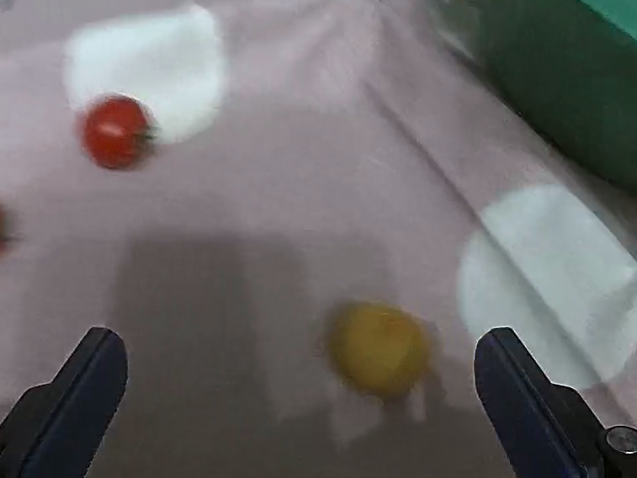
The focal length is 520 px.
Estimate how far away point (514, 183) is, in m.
0.174
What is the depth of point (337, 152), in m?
0.203
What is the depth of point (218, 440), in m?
0.132
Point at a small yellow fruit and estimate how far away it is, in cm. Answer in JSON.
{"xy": [379, 347], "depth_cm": 14.3}
